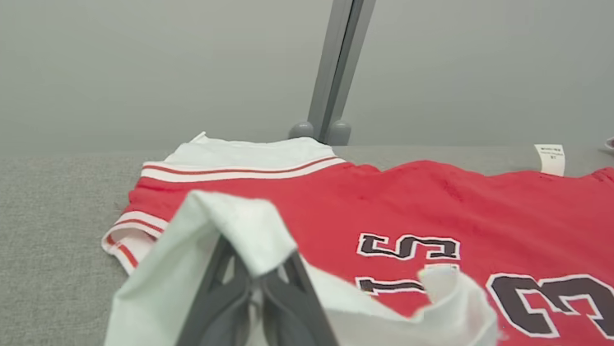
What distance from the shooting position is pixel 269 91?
2.092 feet

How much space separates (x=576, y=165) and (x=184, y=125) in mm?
508

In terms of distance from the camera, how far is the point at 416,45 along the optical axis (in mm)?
671

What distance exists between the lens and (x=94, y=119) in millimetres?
580

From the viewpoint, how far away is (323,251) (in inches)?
9.88

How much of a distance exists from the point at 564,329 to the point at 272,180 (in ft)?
0.668

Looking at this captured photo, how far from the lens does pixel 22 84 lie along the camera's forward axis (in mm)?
525

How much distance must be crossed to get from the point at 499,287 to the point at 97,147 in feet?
1.897

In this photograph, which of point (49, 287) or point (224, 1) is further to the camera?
point (224, 1)

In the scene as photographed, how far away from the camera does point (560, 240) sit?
0.300 meters

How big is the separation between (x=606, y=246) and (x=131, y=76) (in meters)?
0.564

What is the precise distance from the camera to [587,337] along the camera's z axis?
229 millimetres

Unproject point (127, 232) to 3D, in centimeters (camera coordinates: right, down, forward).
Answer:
(-10.8, 3.6, 23.1)

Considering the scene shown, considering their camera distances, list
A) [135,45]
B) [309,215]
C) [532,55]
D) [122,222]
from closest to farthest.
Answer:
[122,222]
[309,215]
[135,45]
[532,55]

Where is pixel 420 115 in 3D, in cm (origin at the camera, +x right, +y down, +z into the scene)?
(20.4, -10.2, 75.9)

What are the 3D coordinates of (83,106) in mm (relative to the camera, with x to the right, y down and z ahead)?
(-326, -98, 565)

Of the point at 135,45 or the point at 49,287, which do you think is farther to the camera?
the point at 135,45

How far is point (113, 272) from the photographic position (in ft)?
0.694

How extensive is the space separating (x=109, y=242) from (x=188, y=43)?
40.1cm

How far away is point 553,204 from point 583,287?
99 mm

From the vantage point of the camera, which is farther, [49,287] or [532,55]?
[532,55]

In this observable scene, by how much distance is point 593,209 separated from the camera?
349 mm

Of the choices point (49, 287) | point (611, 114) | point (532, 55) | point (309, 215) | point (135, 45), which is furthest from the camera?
point (611, 114)
